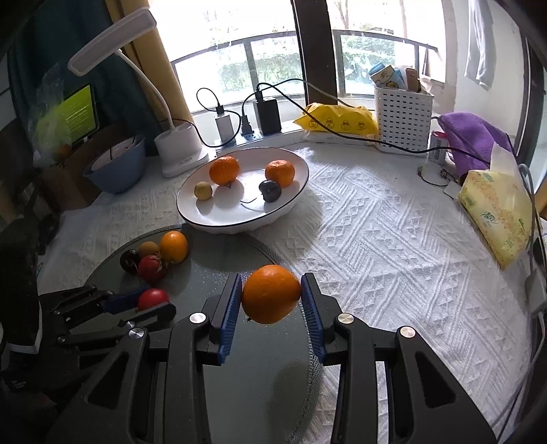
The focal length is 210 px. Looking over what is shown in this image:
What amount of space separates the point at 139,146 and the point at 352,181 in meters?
0.392

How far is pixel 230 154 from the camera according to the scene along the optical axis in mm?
328

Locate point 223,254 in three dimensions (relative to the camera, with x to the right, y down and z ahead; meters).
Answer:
(-0.048, 0.033, 0.214)

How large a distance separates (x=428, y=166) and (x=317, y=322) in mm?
326

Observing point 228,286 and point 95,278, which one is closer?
point 228,286

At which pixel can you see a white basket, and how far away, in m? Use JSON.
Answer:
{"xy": [403, 120], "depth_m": 0.256}

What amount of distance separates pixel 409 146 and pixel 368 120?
0.274ft

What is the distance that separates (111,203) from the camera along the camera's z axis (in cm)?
35.2

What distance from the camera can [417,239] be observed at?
18.1 centimetres

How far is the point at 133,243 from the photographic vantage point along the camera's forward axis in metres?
0.252

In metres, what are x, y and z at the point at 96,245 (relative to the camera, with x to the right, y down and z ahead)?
(-0.293, 0.037, 0.265)

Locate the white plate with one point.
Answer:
(191, 215)

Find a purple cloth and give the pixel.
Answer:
(472, 133)

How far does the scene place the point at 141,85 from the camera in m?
0.325

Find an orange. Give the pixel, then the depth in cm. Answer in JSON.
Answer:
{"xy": [270, 299], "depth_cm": 10.9}

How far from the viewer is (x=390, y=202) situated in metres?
0.227

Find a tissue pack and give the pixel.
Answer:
[496,212]

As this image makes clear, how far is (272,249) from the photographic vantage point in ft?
0.698

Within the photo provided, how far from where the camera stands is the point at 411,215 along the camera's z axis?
0.205 m

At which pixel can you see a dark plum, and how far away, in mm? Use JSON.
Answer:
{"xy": [270, 191], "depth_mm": 242}

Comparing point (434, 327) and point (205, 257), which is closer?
point (434, 327)

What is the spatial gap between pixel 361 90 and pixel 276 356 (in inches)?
81.35

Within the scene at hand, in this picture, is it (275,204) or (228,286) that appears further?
(275,204)
